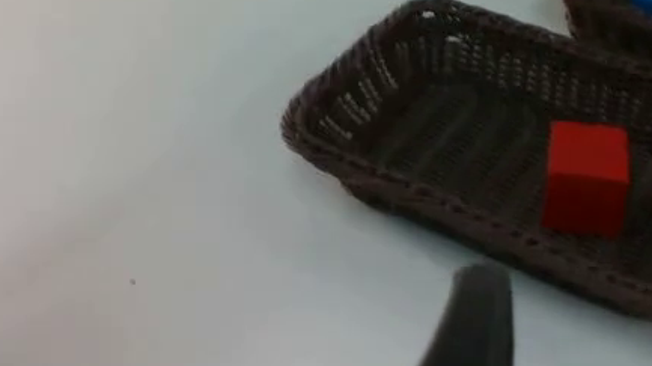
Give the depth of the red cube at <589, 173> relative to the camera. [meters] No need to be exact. 0.54
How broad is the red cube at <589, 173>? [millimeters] 47
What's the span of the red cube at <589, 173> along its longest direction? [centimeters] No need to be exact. 7
